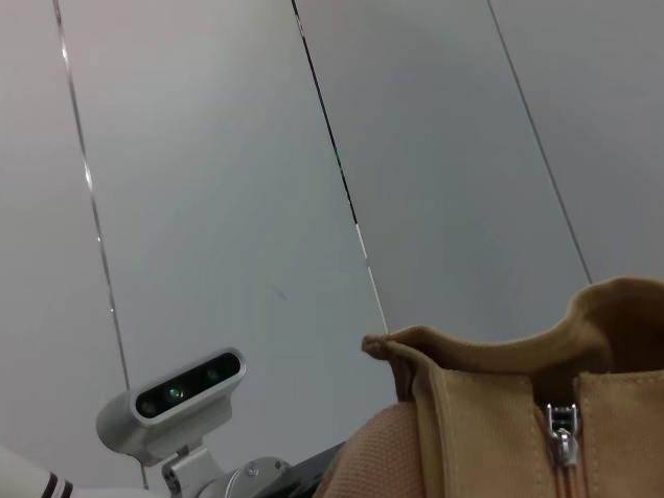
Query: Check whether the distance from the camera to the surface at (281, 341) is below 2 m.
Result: yes
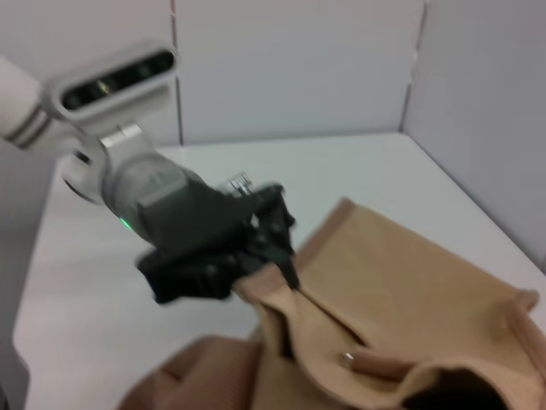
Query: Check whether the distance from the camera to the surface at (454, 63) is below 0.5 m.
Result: no
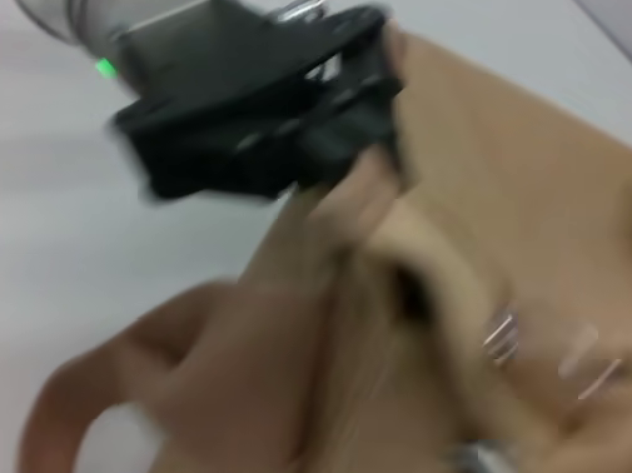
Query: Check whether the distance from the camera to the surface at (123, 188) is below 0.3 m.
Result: no
